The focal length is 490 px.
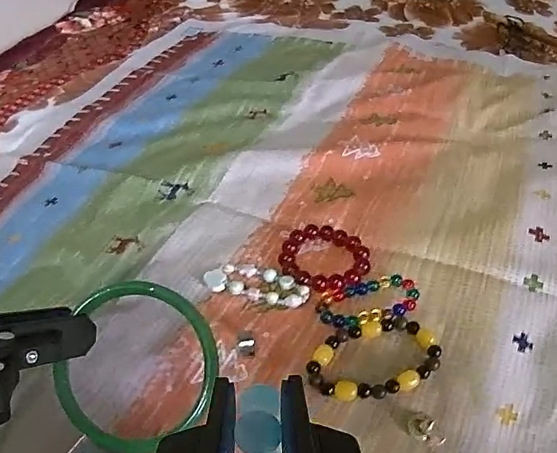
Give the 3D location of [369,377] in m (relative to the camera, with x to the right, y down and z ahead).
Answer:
(0.060, 0.097, 0.306)

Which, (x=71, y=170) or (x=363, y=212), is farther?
(x=71, y=170)

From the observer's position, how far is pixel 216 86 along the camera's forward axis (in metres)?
0.643

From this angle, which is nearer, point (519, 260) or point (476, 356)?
point (476, 356)

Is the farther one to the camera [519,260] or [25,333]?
[519,260]

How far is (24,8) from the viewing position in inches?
36.79

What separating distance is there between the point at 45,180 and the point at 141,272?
0.226 m

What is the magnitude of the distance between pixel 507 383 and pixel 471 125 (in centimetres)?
32.6

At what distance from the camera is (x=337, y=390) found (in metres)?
0.295

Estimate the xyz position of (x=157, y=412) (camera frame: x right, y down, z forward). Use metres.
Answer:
(-0.079, 0.121, 0.299)

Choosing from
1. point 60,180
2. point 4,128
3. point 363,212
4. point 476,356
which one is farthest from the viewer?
point 4,128

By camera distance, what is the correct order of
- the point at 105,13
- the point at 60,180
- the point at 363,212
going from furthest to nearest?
1. the point at 105,13
2. the point at 60,180
3. the point at 363,212

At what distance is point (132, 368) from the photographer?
32.3 centimetres

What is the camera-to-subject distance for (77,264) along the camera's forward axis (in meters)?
0.411

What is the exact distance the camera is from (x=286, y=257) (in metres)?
0.394

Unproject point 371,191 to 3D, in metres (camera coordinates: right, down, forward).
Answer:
(0.086, -0.033, 0.449)

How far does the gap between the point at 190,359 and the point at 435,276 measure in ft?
0.632

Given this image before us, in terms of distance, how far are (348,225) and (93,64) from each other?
0.587 metres

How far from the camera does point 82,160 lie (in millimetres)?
544

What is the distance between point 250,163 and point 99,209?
0.520 feet

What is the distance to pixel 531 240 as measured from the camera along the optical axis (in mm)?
376

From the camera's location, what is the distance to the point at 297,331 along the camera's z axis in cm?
34.1

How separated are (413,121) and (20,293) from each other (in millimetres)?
442
